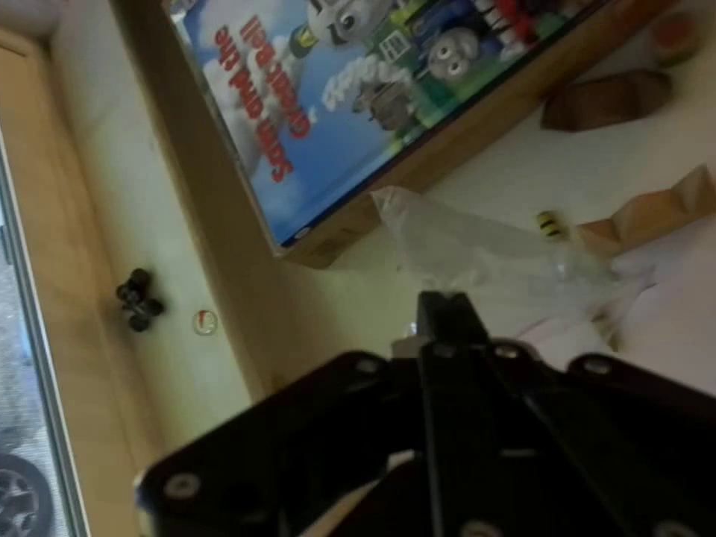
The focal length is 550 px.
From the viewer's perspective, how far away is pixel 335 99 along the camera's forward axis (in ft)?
1.068

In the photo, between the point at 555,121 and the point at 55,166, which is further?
the point at 55,166

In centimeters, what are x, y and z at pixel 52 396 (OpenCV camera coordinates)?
(-19.1, 8.0, 33.6)

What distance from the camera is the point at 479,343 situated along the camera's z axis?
0.445ft

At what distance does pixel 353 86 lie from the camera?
1.051 feet

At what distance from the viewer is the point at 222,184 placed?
1.468ft

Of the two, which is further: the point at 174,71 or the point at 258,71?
the point at 174,71

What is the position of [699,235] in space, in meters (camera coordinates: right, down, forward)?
(0.171, -0.017, 0.281)

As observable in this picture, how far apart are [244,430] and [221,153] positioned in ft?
1.238

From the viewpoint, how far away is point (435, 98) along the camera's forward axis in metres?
0.293

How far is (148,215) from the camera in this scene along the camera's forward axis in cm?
38.7

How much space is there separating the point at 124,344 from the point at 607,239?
1.023ft

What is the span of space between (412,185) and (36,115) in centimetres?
31.1

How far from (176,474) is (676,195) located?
275 millimetres

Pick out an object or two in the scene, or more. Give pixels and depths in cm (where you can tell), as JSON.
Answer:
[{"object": "bag", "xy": [486, 250]}, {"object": "flat picture box", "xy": [338, 149], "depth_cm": 32.2}]

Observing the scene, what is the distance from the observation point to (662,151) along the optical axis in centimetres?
29.2

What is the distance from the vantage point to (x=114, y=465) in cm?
33.3

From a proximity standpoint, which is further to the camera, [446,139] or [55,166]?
[55,166]
